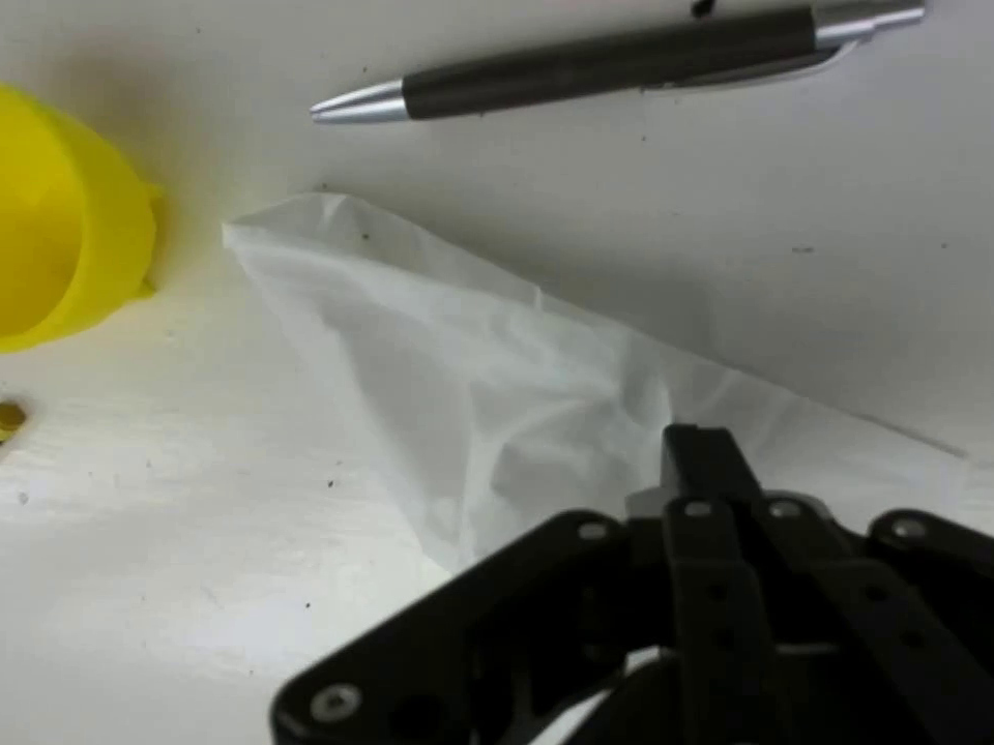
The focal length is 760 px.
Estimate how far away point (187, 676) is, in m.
0.217
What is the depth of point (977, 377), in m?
0.170
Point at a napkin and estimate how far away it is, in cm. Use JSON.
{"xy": [509, 363], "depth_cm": 18.1}
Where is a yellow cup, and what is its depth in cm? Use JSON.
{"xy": [118, 220], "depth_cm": 17.6}
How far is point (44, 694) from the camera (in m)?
0.226
